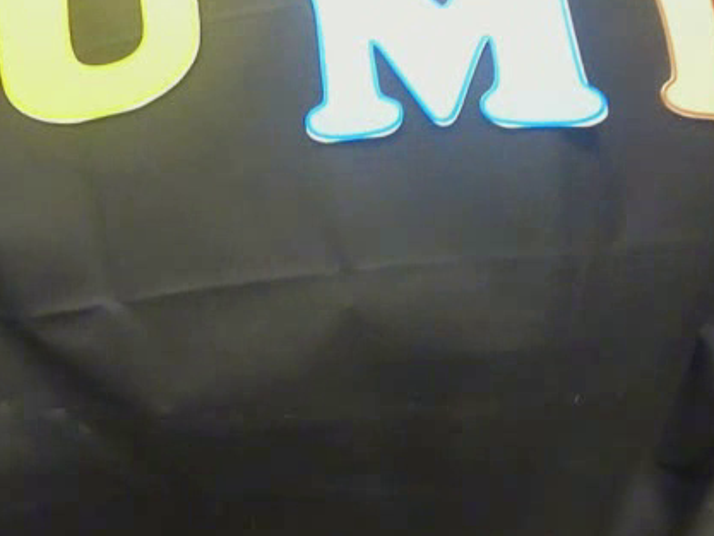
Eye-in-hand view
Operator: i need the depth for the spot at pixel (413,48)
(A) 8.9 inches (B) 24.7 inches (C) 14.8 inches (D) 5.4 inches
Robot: B
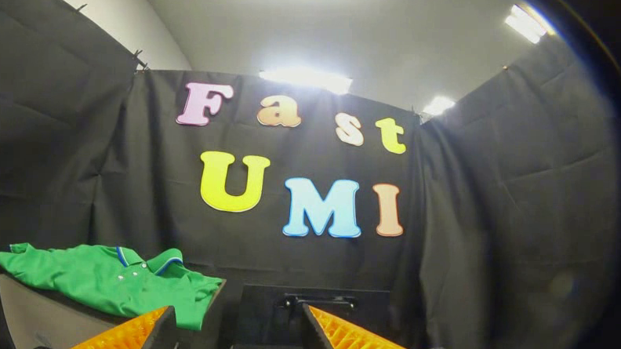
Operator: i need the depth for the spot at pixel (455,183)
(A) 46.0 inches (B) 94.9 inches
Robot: A
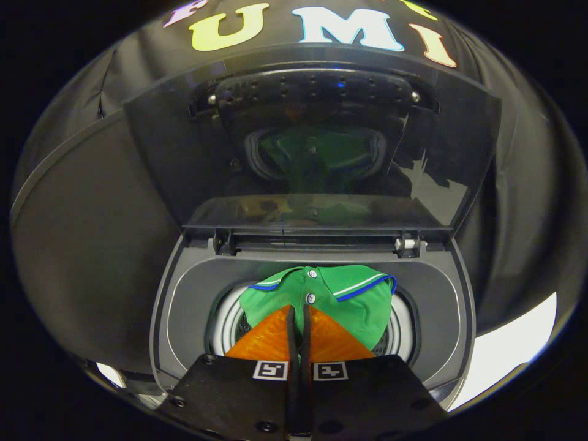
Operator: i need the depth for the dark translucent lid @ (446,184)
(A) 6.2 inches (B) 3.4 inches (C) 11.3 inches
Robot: A
